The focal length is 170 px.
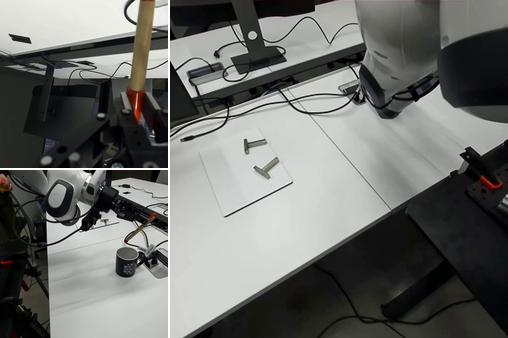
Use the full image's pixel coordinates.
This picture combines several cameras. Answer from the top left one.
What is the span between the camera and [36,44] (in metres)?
0.796

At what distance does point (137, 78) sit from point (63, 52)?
86.0 cm

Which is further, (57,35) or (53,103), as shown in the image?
(53,103)

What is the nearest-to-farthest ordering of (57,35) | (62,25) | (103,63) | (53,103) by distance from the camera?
(62,25) < (57,35) < (103,63) < (53,103)

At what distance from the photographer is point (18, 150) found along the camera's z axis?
5.719ft

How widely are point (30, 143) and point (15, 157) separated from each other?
17.6cm

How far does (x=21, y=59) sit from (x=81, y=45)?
1.590 ft

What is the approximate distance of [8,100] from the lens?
1629 millimetres

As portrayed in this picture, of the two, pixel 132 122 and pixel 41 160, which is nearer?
pixel 41 160

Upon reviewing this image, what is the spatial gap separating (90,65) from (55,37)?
0.421 m

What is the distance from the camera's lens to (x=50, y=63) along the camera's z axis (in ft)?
3.549

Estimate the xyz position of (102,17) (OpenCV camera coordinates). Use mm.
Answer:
(50, -181, 460)

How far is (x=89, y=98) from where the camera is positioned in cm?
98.9

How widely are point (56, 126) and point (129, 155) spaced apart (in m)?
1.061

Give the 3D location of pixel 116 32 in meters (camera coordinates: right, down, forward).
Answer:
(0.103, -0.165, 0.540)

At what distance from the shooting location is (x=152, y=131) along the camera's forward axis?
13.6cm

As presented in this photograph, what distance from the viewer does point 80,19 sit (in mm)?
492

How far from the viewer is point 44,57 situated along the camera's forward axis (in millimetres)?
1054

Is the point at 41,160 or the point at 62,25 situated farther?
the point at 62,25

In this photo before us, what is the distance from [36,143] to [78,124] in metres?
1.065

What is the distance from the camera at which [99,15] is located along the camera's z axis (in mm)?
455

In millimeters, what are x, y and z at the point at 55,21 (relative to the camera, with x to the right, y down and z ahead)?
(-85, -188, 530)

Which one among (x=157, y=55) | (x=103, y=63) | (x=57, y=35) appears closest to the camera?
(x=57, y=35)
